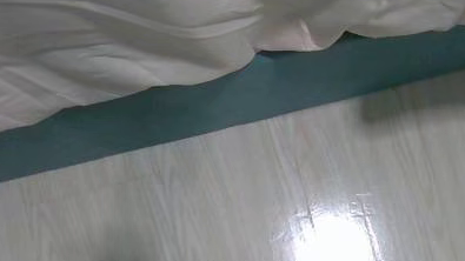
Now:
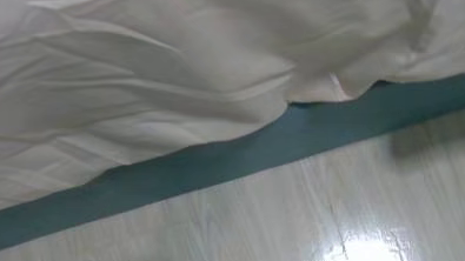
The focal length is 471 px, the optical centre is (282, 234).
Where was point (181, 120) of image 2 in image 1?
[140, 57]
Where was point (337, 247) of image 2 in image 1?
[302, 210]
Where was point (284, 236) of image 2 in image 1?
[248, 196]
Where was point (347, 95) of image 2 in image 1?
[317, 45]
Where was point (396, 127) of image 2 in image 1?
[367, 91]
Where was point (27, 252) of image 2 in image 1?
out of view
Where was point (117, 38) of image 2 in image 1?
out of view
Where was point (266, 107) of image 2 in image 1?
[232, 50]
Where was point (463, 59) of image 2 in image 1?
[435, 12]
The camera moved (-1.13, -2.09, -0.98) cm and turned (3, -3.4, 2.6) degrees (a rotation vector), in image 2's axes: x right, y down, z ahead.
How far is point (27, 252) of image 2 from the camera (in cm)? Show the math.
Same point in image 1: out of view, so can't triangulate
Estimated depth ≈ 66.6 cm
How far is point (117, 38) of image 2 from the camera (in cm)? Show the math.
Same point in image 1: out of view, so can't triangulate
Estimated depth ≈ 29.5 cm
